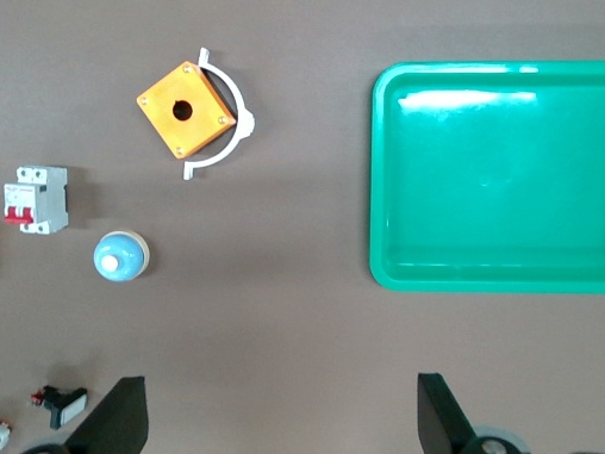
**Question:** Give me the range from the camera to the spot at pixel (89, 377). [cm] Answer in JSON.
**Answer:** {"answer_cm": 63.6}

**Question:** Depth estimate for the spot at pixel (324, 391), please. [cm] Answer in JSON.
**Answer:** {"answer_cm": 61.6}

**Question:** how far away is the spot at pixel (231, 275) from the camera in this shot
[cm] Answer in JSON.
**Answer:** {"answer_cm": 58.9}

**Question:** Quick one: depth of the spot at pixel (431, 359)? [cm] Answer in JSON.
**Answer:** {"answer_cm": 59.5}

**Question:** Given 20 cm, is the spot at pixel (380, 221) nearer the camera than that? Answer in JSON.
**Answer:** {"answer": false}

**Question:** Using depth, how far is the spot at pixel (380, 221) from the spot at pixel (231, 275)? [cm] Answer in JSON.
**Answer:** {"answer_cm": 20.1}

